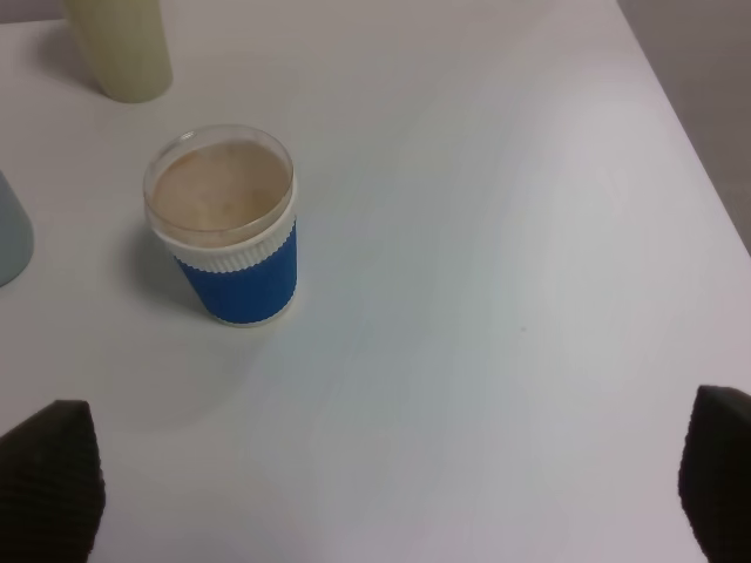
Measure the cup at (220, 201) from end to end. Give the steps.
Real size ≈ 10.5 cm
Edges: (220, 126), (220, 319)
Apparent size = 319 - 126 = 193 px
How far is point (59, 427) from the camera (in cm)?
10.6
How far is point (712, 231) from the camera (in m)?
0.438
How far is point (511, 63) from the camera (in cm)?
54.5
